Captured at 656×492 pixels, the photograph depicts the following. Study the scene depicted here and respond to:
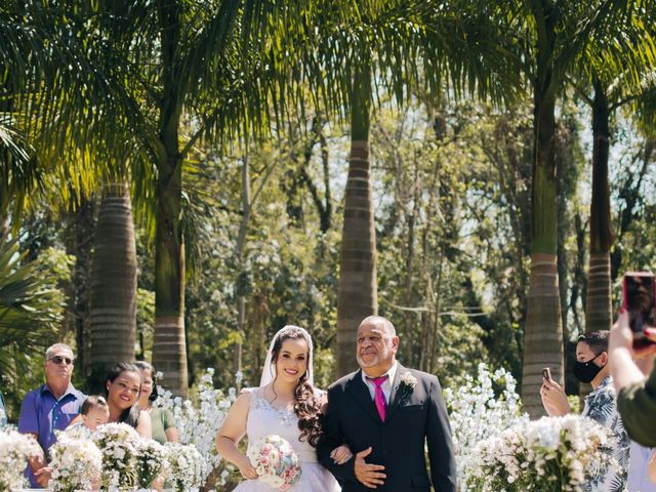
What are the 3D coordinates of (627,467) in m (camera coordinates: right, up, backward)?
(1.83, -1.36, -7.22)

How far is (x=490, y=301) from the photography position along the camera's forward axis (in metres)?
29.1

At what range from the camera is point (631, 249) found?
26859 mm

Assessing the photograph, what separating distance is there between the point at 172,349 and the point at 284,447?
5.69 meters

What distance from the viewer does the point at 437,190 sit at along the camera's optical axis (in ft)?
85.8

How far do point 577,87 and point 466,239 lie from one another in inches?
630

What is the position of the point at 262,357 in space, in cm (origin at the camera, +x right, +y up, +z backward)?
(-142, -242, -2569)

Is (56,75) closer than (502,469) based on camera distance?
No

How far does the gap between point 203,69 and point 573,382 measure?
1731 centimetres

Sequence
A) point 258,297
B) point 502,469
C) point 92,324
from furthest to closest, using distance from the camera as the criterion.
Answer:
point 258,297, point 92,324, point 502,469

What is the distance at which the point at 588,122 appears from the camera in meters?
27.5

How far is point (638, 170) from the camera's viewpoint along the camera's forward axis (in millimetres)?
27375

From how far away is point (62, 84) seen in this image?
1159cm

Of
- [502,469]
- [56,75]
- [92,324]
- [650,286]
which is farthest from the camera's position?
[92,324]

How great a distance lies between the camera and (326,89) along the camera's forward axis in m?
12.1

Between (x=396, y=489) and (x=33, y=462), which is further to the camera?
(x=33, y=462)

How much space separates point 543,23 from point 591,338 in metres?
5.43

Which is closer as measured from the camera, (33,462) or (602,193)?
(33,462)

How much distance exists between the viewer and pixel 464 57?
1226 centimetres

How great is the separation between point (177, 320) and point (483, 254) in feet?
57.9

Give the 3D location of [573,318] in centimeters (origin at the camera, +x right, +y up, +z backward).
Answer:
(614, -181, -2953)

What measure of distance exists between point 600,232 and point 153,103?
626 cm

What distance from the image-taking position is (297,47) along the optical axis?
1195 cm
